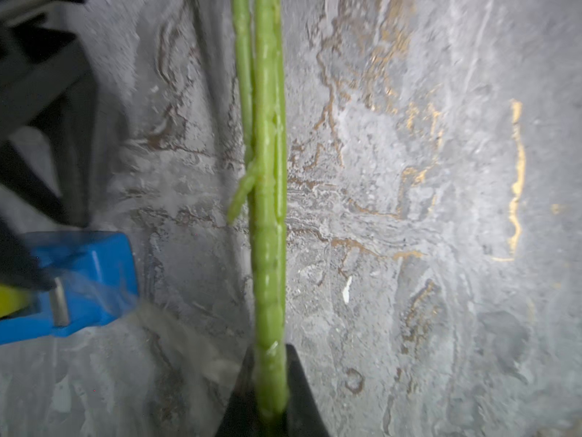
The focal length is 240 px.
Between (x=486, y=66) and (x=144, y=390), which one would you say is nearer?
(x=486, y=66)

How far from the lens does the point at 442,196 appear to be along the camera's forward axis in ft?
0.403

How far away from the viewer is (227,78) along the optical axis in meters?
0.127

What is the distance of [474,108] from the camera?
113mm

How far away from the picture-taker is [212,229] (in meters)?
0.147

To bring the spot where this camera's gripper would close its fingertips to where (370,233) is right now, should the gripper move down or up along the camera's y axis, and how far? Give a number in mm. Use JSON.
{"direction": "up", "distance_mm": 39}

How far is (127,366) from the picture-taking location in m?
0.180

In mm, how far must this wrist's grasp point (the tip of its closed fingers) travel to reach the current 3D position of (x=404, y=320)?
78

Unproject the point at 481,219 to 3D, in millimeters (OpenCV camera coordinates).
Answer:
(90, 0, 122)

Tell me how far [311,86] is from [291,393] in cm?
12.0

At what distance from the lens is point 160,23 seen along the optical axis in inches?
5.01

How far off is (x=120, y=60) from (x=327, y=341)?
0.198m

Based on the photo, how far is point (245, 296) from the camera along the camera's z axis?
5.97 inches

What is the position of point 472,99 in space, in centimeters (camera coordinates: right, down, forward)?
(8.1, -5.0, 11.3)

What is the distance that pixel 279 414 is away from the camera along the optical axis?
0.212ft

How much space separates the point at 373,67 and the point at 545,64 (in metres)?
0.069

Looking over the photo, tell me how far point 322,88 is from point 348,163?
0.037 meters

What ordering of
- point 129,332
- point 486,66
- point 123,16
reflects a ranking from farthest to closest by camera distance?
point 129,332 → point 123,16 → point 486,66

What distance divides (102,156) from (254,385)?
0.531ft

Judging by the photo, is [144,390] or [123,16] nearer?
[123,16]

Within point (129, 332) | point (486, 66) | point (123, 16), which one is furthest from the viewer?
point (129, 332)

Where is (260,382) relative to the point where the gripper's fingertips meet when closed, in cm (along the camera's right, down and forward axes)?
(-0.3, -0.3, -2.6)

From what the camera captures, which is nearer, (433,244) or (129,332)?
(433,244)

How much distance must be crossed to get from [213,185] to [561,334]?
189 mm

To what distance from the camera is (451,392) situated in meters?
0.142

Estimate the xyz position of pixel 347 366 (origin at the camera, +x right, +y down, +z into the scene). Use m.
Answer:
(0.032, 0.081, 0.149)

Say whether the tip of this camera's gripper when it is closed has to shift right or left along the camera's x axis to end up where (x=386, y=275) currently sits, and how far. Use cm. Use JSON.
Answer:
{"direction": "right", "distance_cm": 5.6}
